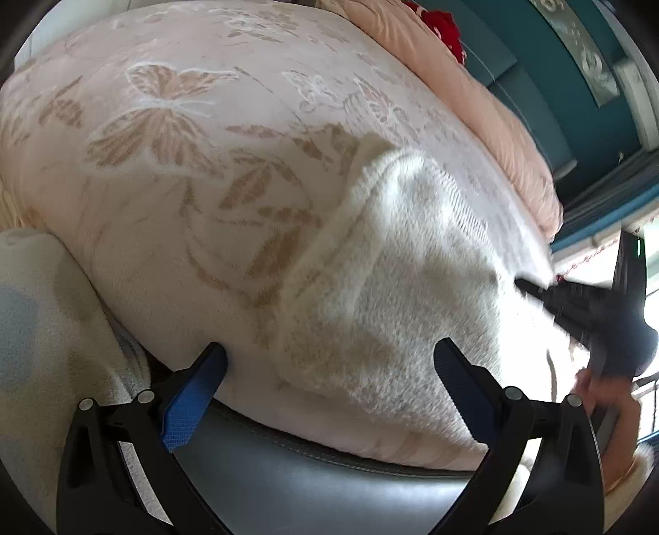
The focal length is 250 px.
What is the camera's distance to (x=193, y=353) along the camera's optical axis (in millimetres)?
91

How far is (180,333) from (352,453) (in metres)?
0.127

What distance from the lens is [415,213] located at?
16.5 cm

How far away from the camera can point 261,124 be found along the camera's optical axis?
0.486 ft

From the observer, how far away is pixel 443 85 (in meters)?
0.678

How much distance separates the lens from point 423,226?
0.165m

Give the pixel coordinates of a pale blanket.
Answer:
[37, 329]

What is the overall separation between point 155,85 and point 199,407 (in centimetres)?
19.2

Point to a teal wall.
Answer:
(555, 82)

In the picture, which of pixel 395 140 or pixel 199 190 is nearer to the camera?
pixel 199 190

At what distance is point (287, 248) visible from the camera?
0.420 feet

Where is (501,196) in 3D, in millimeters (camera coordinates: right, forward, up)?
(496, 581, 204)

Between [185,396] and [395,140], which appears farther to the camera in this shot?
[395,140]

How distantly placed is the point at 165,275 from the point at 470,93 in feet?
3.532

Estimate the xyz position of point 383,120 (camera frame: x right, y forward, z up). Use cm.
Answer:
(6.8, 27.3, 18.4)

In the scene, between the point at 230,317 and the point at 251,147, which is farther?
the point at 251,147

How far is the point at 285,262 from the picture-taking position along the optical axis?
0.409 ft

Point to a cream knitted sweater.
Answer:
(395, 288)

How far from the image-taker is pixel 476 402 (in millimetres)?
66

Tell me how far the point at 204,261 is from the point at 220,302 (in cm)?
2.0
